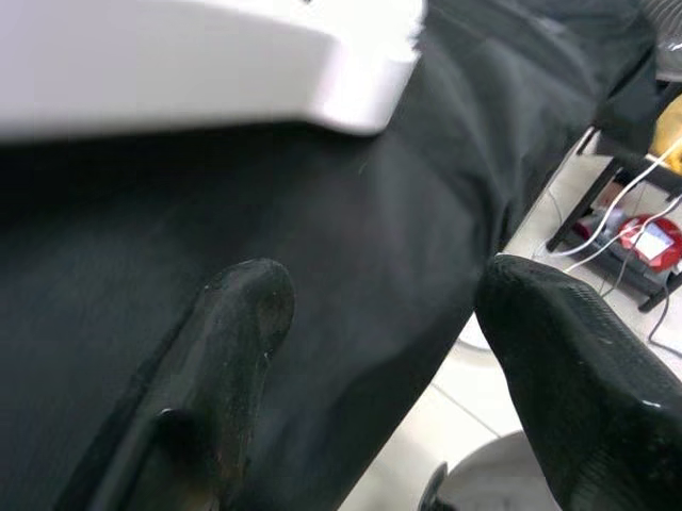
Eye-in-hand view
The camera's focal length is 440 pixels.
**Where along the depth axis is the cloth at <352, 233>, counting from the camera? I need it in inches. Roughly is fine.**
6 in.

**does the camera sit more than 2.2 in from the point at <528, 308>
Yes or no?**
Yes.

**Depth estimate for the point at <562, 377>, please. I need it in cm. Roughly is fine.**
7 cm.

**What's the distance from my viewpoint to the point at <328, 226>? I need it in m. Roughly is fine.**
0.15 m.

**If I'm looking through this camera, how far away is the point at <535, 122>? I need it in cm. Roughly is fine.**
24 cm.

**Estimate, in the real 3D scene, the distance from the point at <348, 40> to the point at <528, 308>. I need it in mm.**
134 mm.

